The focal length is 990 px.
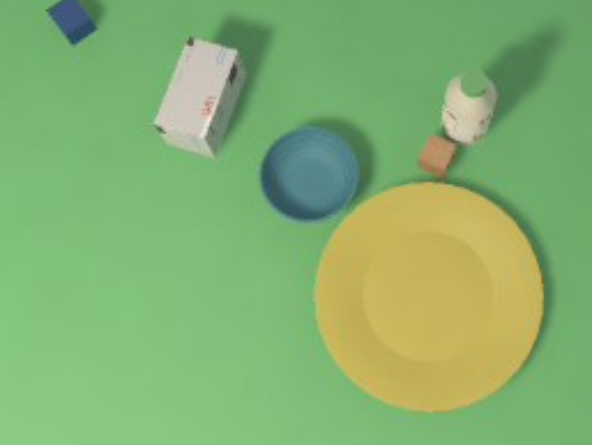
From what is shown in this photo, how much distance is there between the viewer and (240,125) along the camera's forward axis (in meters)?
1.238

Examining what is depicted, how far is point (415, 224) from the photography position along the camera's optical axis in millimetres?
1183

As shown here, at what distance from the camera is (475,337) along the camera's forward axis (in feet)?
3.766

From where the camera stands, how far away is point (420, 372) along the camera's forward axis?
44.92 inches

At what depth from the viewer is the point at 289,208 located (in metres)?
1.195

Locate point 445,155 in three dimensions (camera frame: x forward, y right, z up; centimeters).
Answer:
(116.9, 17.8, 7.9)

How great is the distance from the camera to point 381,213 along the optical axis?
3.876ft

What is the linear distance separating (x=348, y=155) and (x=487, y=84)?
20.1 cm

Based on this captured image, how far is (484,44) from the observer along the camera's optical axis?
1.235 m

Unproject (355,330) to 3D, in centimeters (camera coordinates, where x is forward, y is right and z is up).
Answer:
(115.7, 7.0, -12.4)

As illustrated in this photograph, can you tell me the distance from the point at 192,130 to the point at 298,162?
0.139 metres

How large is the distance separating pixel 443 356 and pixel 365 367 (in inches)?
3.60

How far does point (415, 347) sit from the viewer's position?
45.35 inches

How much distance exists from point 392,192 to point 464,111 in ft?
0.455
